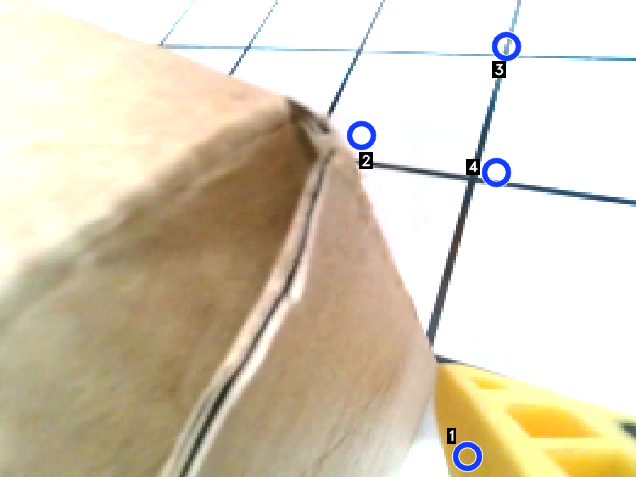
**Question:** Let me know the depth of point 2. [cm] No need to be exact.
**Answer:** approx. 25 cm

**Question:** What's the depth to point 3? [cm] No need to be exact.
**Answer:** approx. 25 cm

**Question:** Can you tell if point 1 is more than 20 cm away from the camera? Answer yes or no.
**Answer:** no

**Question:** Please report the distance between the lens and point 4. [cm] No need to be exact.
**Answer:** approx. 21 cm

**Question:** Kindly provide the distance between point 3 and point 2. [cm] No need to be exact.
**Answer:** approx. 11 cm

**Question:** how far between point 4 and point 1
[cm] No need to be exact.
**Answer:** approx. 17 cm

